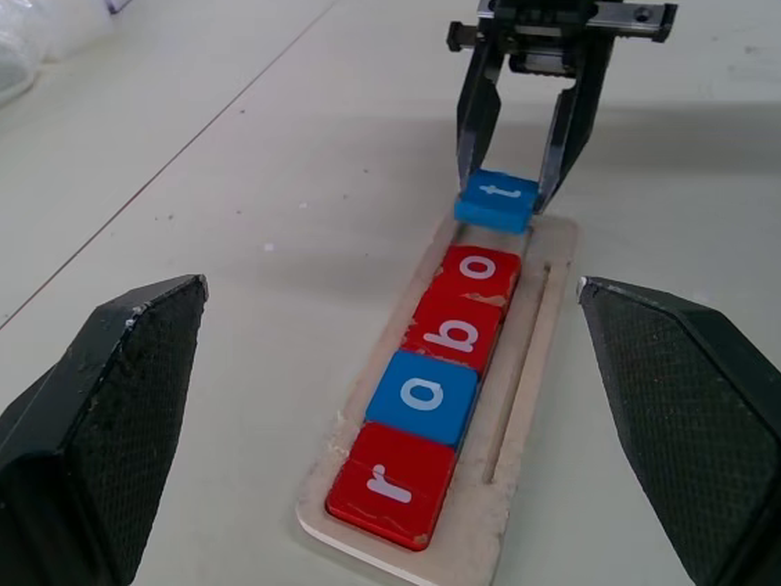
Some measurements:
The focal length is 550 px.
> Let's figure out how wide the blue block at 424,395 is. Round it. Don't use digits.
Three centimetres
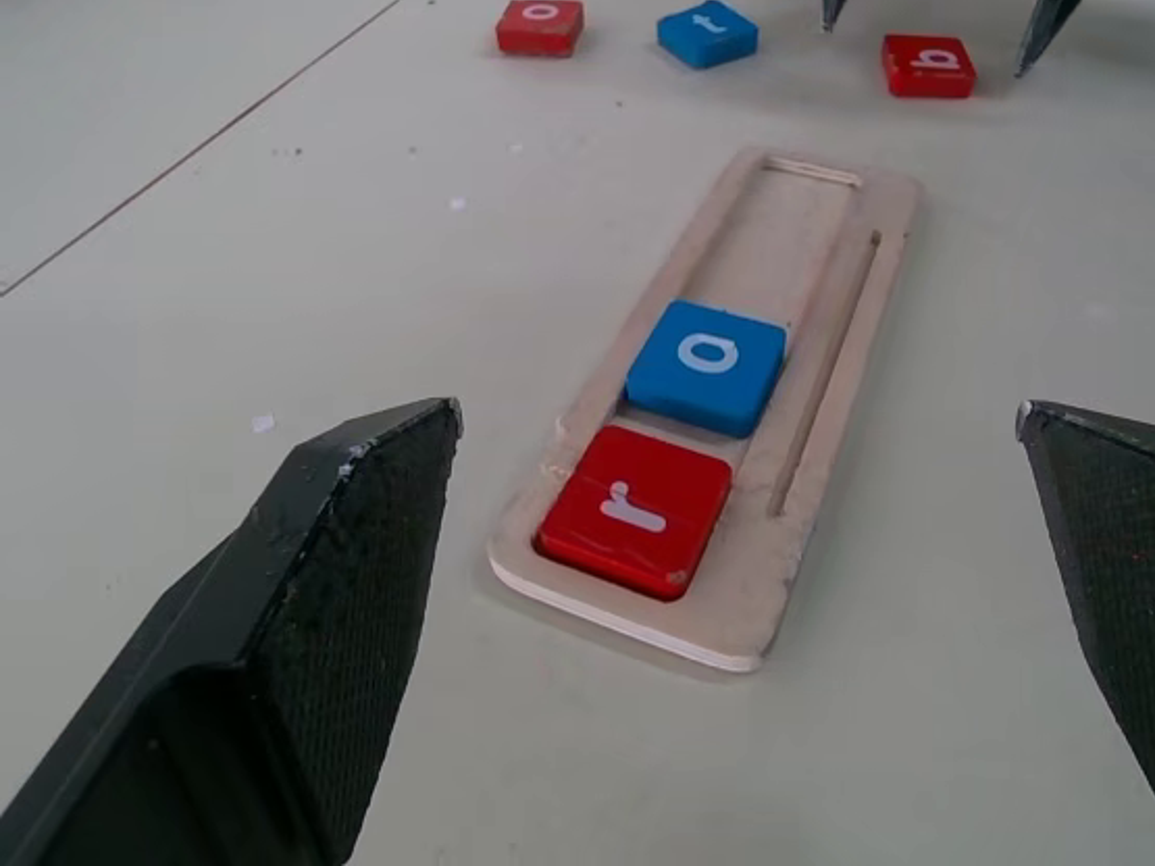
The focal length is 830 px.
> Let's figure out how wide the wooden tray at 793,242 is. Round it. Don't use digits.
Six centimetres
